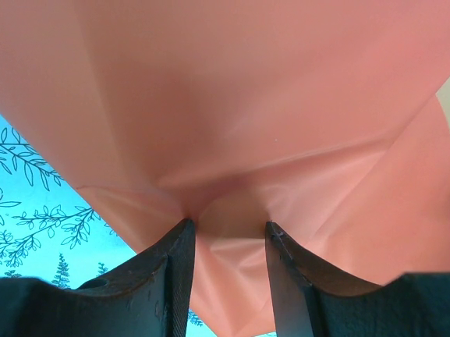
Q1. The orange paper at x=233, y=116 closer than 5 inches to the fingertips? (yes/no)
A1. yes

